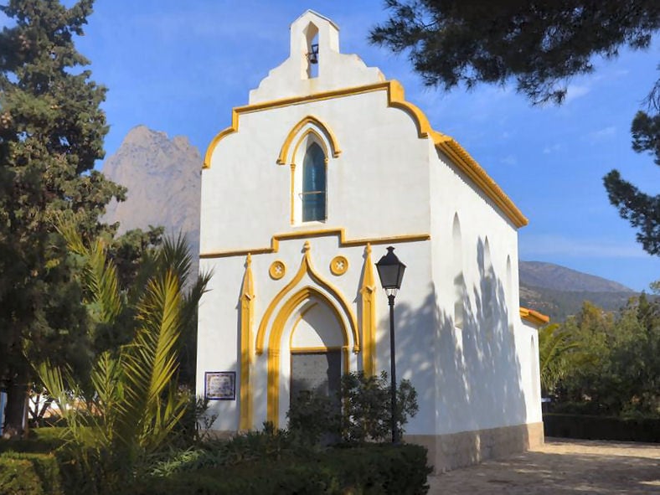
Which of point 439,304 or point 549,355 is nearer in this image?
point 439,304

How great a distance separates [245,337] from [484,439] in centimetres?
617

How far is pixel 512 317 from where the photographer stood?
2142cm

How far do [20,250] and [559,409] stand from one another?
3015cm

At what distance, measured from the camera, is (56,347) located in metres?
7.43

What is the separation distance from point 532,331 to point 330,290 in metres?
10.9

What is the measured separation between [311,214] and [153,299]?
28.1 feet

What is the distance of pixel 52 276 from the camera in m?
7.55

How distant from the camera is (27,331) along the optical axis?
7416mm

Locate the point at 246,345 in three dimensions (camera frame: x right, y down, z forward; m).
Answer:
(-1.83, 2.15, 16.16)

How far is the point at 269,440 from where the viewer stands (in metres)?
9.48

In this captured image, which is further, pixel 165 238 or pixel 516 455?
pixel 516 455

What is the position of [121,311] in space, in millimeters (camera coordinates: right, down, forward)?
(-2342, 723, 8249)

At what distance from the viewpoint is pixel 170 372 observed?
7.98 metres

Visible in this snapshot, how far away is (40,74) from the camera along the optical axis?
76.2 ft

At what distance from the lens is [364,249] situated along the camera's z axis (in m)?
15.4

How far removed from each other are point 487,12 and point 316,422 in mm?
6278

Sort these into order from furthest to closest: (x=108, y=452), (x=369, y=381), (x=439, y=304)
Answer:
(x=439, y=304) → (x=369, y=381) → (x=108, y=452)

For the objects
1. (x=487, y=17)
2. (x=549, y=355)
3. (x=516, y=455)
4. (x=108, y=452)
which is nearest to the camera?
(x=108, y=452)

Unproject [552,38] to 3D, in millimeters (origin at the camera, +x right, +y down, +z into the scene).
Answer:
(2992, -2806, 9908)

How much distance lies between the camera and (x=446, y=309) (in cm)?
1549

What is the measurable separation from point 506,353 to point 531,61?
11808 millimetres

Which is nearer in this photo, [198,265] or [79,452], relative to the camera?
[79,452]
